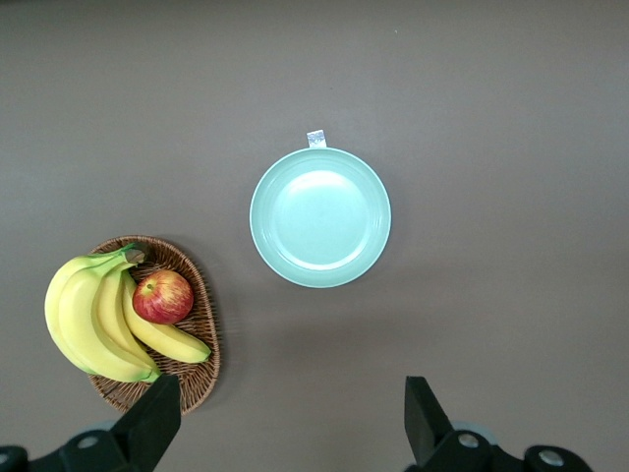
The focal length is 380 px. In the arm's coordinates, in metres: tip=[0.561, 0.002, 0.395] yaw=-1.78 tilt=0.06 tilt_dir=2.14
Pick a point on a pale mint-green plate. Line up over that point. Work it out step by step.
Pale mint-green plate: at (319, 215)
Going straight down, the gripper lands at: (322, 248)
Gap right in the picture ≈ -0.003 m
Gap up in the picture ≈ 0.047 m
Picture right, in the arm's axes = (cos(yaw), sin(yaw)) = (cos(-1.78), sin(-1.78)) = (-0.208, -0.978)
Picture up, in the arm's axes = (-sin(yaw), cos(yaw)) = (0.978, -0.208)
Move = gap right × picture right + gap up × picture up = -0.003 × (-0.208, -0.978) + 0.047 × (0.978, -0.208) = (0.047, -0.007) m
New position = tip + move = (0.561, 0.002) + (0.047, -0.007) = (0.608, -0.005) m
Distance to move = √(0.047² + (-0.007)²) = 0.048 m
Lined up to begin with (within 0.02 m)? 0.048 ≥ 0.02, so no
